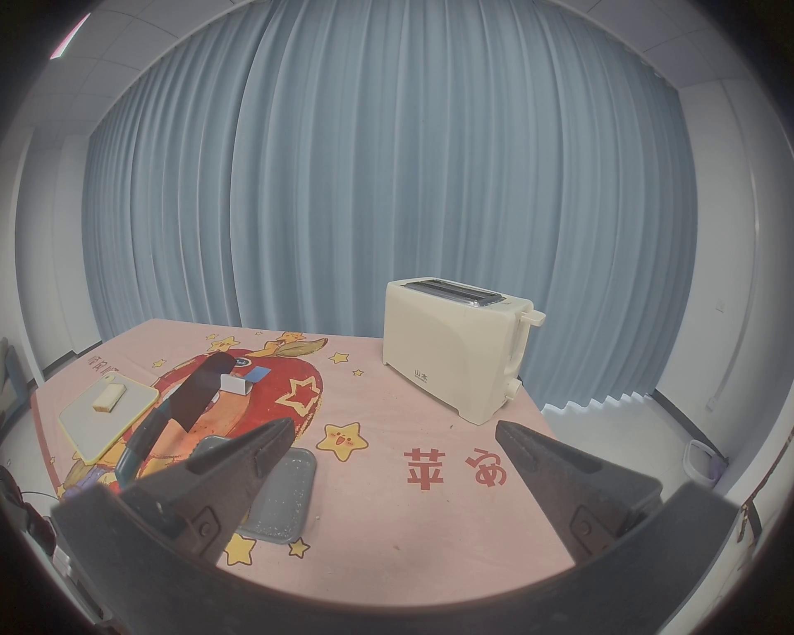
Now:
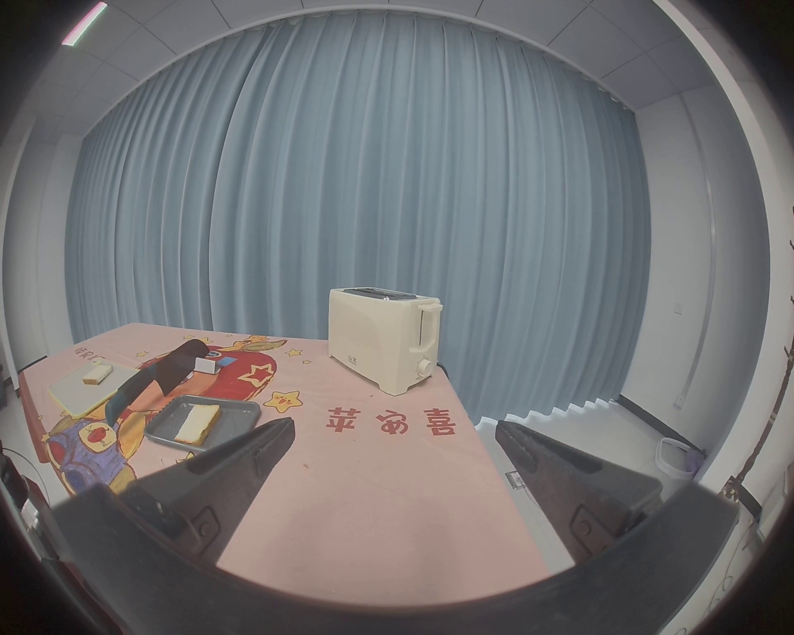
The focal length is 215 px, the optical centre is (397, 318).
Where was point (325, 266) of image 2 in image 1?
[360, 247]
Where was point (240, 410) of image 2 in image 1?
[288, 459]
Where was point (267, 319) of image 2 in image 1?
[298, 307]
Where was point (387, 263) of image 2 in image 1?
[430, 243]
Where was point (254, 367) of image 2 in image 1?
[295, 383]
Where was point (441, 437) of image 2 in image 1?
hidden
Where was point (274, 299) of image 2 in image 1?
[305, 284]
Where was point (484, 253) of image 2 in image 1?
[536, 233]
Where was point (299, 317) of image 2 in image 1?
[332, 304]
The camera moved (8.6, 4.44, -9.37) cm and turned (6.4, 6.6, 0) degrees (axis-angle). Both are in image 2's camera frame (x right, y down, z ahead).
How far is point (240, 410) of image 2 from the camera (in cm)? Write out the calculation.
In image 1: (288, 459)
Lens distortion: too large to triangulate
Estimated depth ≈ 25.8 cm
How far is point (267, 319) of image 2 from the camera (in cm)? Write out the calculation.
In image 1: (298, 307)
Lens distortion: too large to triangulate
Estimated depth ≈ 107.8 cm
